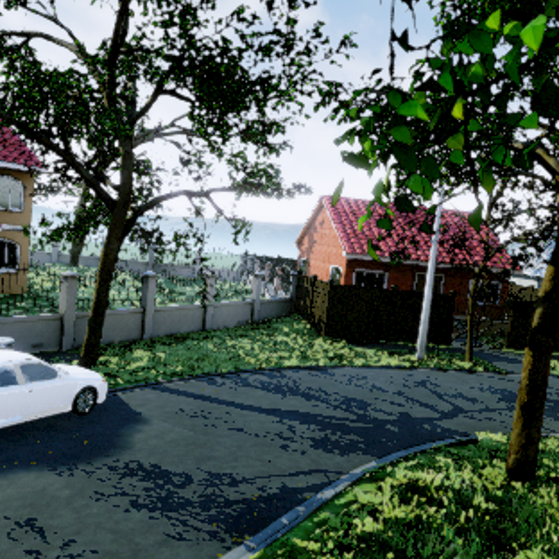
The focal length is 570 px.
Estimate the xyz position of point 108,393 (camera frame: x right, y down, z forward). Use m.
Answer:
(-4.50, 2.99, 14.77)

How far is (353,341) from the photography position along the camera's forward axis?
2617cm

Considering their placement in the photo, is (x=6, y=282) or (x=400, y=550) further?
(x=6, y=282)

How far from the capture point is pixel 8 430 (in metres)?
11.4

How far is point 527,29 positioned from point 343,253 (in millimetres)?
29354

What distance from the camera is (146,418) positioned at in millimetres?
13140

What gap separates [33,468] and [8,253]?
66.3ft

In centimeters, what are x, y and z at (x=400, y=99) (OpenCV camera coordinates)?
(71, -107, 345)

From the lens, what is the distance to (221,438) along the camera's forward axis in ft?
40.8

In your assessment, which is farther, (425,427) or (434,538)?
(425,427)

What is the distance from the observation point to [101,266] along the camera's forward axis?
16299 mm

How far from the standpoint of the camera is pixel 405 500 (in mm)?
10333

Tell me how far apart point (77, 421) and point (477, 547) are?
829 cm

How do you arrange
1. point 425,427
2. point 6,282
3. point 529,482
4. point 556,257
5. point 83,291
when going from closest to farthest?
point 556,257 → point 529,482 → point 425,427 → point 6,282 → point 83,291

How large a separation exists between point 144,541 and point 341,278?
978 inches

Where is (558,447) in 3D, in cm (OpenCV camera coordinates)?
(685, 416, 1452)

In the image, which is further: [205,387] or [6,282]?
[6,282]

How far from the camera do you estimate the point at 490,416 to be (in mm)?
16672

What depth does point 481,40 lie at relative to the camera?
2.14m

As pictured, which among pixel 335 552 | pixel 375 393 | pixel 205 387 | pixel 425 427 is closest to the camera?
pixel 335 552

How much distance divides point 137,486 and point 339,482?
3.80m

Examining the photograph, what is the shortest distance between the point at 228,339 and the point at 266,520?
14.4 meters

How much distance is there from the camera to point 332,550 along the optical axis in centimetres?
852
